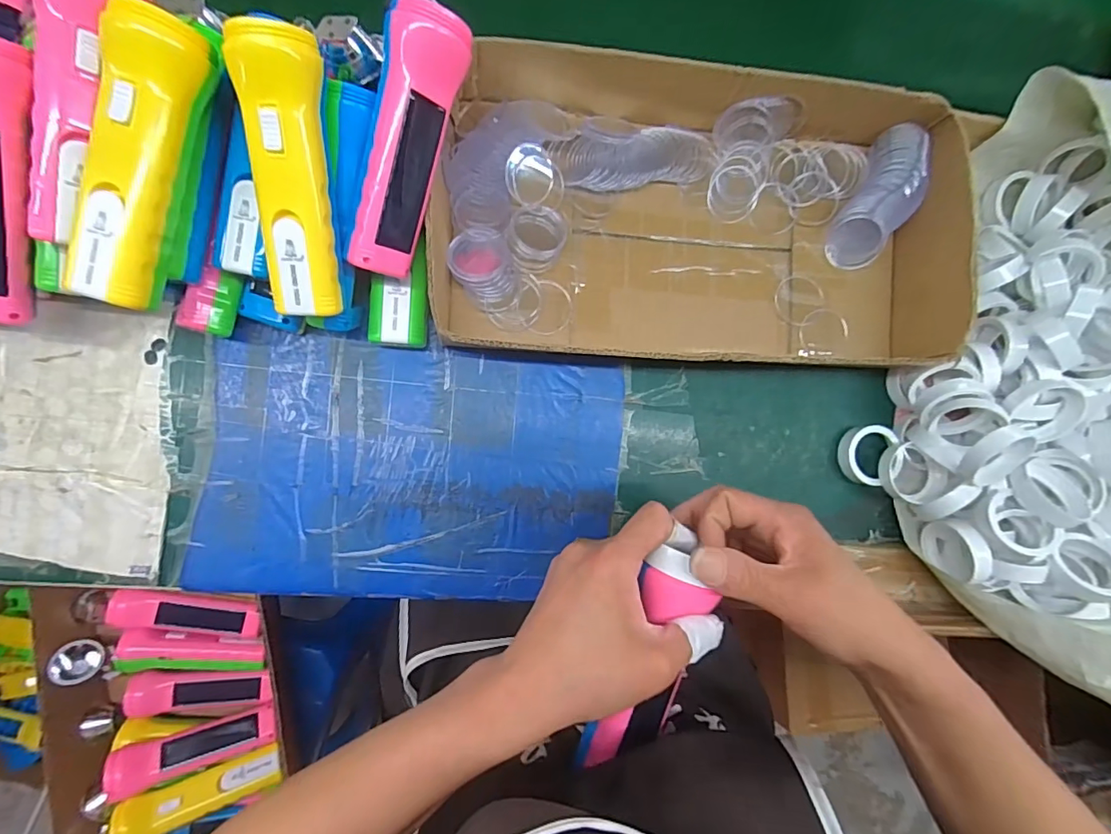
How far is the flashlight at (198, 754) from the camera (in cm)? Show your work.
Endpoints: (101, 783), (275, 716)
Physical size ≈ 21.2 cm
Apparent size = √((275 - 101)² + (783 - 716)²) = 186 px
Focal length ≈ 500 px
Distance = focal length × physical size / apparent size = 500 × 21.2 / 186 = 57.0 cm
